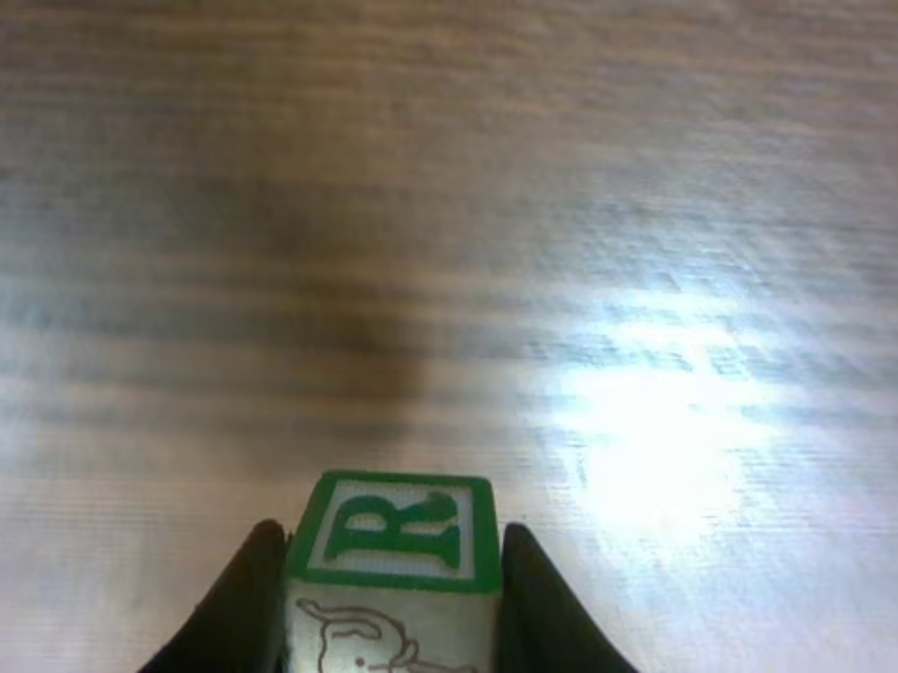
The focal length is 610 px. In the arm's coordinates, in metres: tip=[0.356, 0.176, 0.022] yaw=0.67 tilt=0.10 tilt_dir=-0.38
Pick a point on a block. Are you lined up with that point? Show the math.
Block: at (395, 533)
Where the gripper would land: (383, 435)
Offset right in the image ≈ 0.001 m
Offset up in the image ≈ 0.012 m, after correcting for the viewing angle (in raw pixels, the point is below the landing spot)
Image right, in the arm's axes = (cos(yaw), sin(yaw)) = (cos(0.67), sin(0.67)) = (0.784, 0.621)
Image up, in the arm's axes = (-sin(yaw), cos(yaw)) = (-0.621, 0.784)
Move = offset right × image right + offset up × image up = 0.001 × (0.784, 0.621) + 0.012 × (-0.621, 0.784) = (-0.007, 0.010) m
Goal = tip + move = (0.356, 0.176) + (-0.007, 0.010) = (0.349, 0.186) m
Length of the move = √((-0.007)² + 0.010²) = 0.012 m
Lined up (within 0.02 m)? 0.012 < 0.02, so yes
